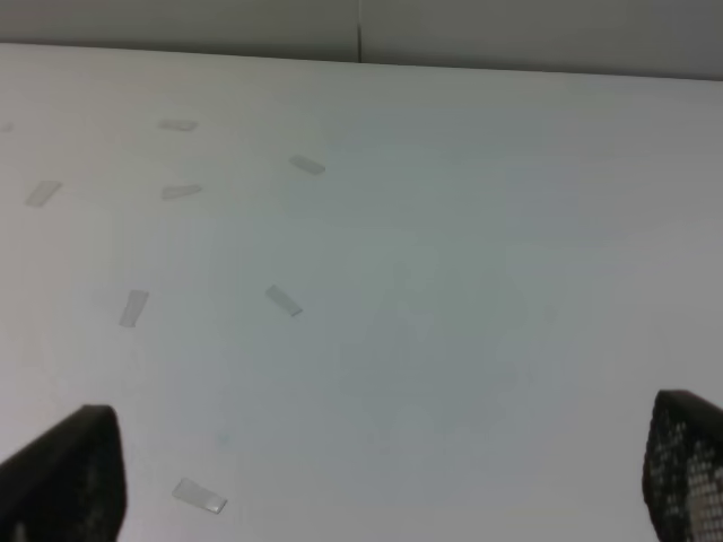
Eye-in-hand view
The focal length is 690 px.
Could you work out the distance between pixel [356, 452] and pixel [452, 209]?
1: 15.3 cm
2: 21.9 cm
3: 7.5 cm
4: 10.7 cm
2

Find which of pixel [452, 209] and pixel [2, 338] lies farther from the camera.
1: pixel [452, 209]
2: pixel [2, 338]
1

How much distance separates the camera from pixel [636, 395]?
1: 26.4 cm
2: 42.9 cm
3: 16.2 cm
2

